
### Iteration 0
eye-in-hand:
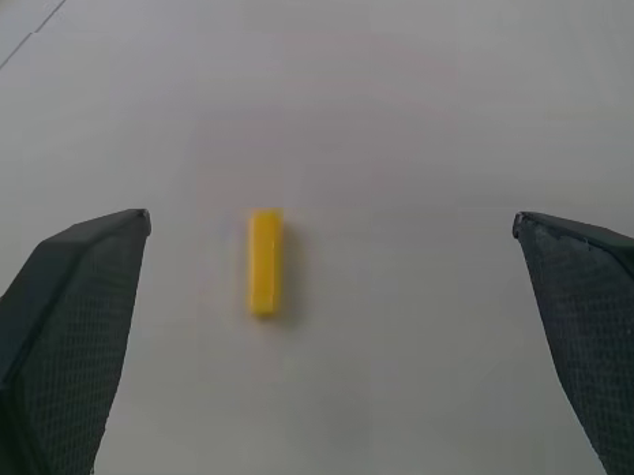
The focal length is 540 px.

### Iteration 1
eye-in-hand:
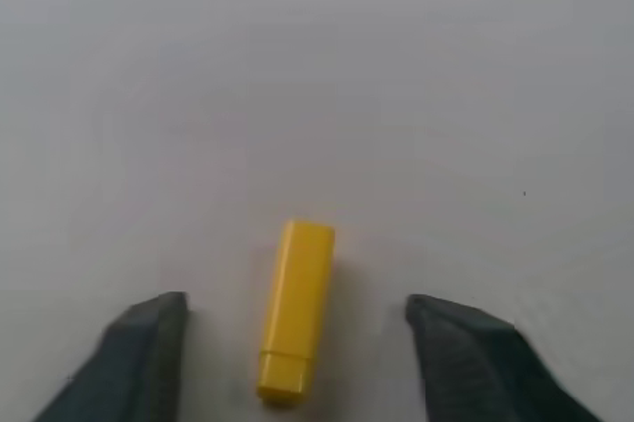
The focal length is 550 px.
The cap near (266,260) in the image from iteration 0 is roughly 1.1cm across.
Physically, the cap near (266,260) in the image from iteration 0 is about 3.5cm in length.
